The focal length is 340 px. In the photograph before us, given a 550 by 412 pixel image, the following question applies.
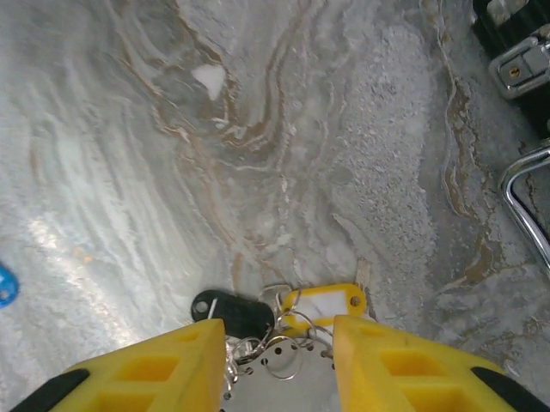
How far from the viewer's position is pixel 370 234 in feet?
0.658

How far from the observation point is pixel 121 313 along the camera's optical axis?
0.190 meters

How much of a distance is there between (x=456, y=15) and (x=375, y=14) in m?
0.053

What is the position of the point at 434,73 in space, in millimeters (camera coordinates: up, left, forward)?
(83, -99, 207)

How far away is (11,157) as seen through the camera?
0.191 metres

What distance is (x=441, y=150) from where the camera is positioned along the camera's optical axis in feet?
0.673

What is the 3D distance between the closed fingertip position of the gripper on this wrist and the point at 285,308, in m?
0.105

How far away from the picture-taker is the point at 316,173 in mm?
200

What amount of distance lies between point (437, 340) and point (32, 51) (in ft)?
0.967

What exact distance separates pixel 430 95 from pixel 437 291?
120 millimetres

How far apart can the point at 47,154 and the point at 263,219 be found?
0.427 feet

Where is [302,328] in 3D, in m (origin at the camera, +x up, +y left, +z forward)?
(-0.071, -0.015, 0.196)

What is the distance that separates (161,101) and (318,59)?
97mm

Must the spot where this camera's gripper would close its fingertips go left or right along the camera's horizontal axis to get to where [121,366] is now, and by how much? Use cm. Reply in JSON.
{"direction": "left", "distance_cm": 3.2}

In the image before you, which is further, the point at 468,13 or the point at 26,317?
the point at 468,13

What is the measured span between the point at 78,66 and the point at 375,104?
7.02 inches

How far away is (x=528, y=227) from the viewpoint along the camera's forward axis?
0.644 feet

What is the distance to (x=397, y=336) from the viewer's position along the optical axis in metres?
0.076

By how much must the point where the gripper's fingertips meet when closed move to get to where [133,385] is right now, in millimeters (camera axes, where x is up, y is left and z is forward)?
(3, 27, -34)

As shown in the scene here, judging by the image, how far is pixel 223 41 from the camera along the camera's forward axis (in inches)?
7.90

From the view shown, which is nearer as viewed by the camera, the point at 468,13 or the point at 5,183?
the point at 5,183

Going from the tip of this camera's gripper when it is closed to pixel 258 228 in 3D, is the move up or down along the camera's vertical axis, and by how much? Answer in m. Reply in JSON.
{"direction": "up", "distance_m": 0.022}

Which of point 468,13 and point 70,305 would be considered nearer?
point 70,305

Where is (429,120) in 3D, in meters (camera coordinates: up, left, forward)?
(0.053, -0.094, 0.206)

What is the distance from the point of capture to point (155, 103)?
0.646 ft
